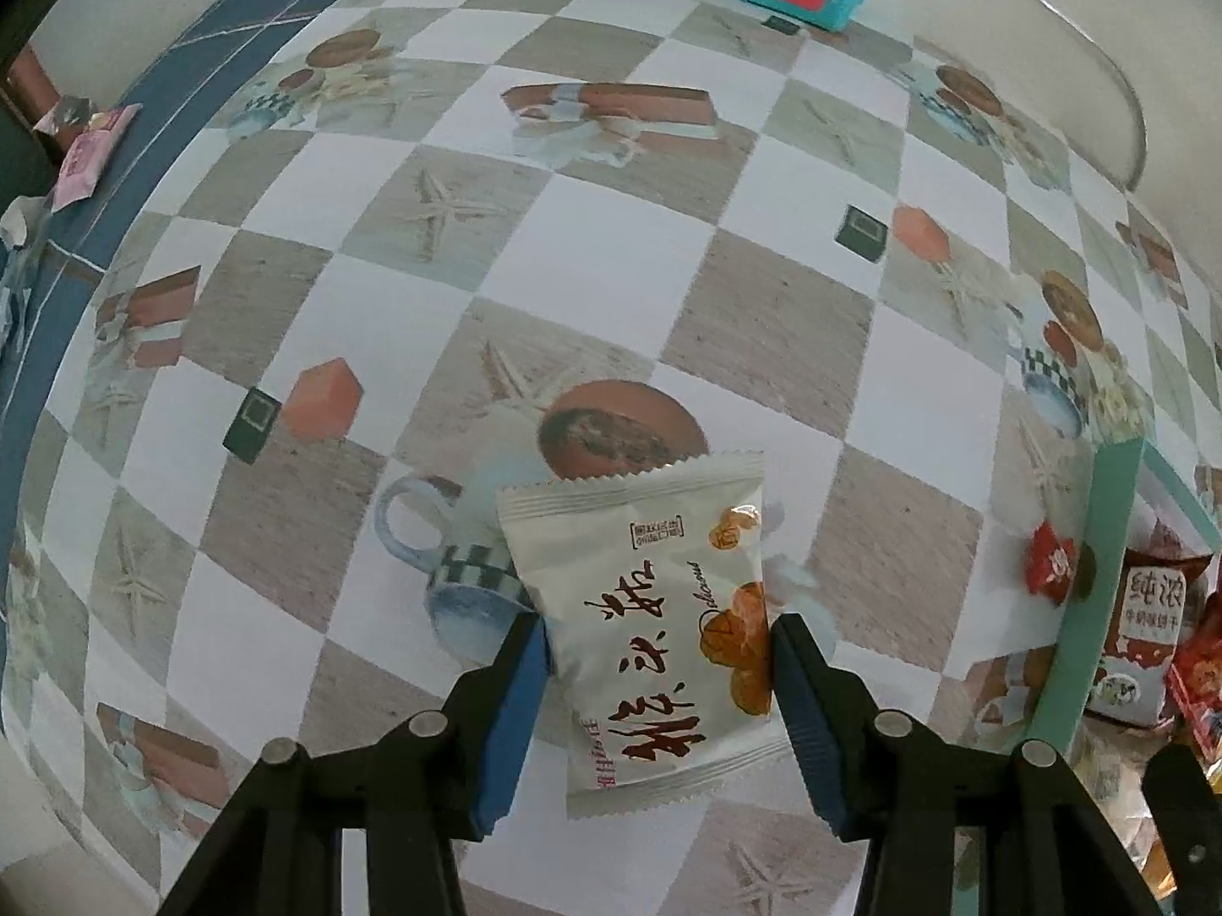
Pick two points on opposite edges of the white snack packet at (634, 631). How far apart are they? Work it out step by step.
Actual size ≈ 5.1 cm
Endpoints: (551, 643), (767, 614)
Size in pixels = √((767 - 551)² + (643 - 614)²) = 218 px
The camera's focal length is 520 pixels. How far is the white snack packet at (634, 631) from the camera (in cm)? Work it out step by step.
Distance = focal length × actual size / size in pixels = 520 × 5.1 / 218 = 12.2 cm
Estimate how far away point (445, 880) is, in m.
0.05
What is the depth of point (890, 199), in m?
0.18
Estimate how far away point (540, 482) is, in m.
0.15
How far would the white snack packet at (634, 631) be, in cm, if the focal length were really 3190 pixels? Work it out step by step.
Distance = focal length × actual size / size in pixels = 3190 × 5.1 / 218 = 74.6 cm
